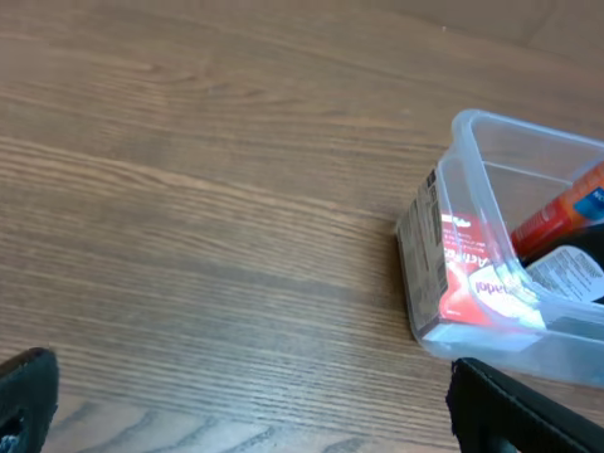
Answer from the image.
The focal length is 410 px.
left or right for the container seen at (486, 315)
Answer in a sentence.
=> In this image, the container seen at (486, 315) sits on the gripper's right.
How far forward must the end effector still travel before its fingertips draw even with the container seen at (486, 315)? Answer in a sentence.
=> The gripper's remaining advance to be level with the container seen at (486, 315) is 103 millimeters.
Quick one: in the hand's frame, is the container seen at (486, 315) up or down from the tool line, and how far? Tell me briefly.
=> It's 65 millimeters down.
